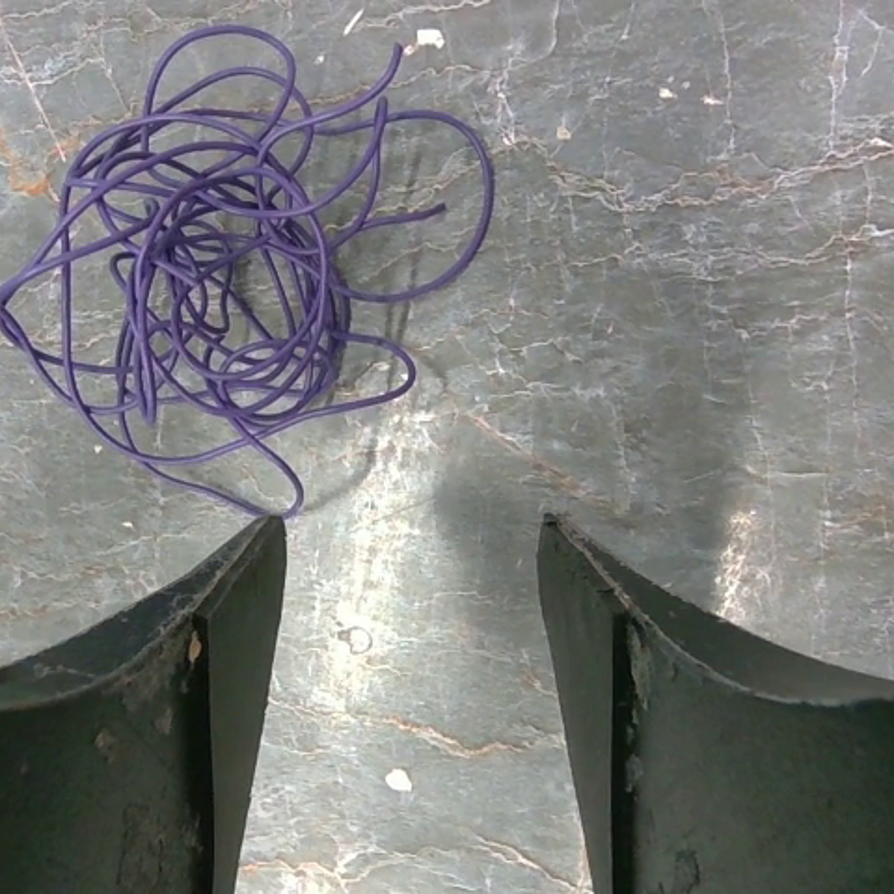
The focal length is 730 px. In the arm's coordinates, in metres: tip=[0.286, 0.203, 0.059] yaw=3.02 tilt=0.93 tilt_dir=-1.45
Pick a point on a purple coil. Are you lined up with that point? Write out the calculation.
Purple coil: pixel (172, 252)
Going straight down, the gripper lands at: (464, 517)
Gap right in the picture ≈ -0.071 m
Gap up in the picture ≈ 0.070 m
Picture right, in the arm's axes = (cos(yaw), sin(yaw)) = (cos(3.02), sin(3.02)) = (-0.993, 0.121)
Picture up, in the arm's axes = (-sin(yaw), cos(yaw)) = (-0.121, -0.993)
Move = gap right × picture right + gap up × picture up = -0.071 × (-0.993, 0.121) + 0.070 × (-0.121, -0.993) = (0.062, -0.078) m
New position = tip + move = (0.286, 0.203) + (0.062, -0.078) = (0.348, 0.125) m
Length of the move = √(0.062² + (-0.078)²) = 0.100 m
Lined up (within 0.02 m)? 0.100 ≥ 0.02, so no
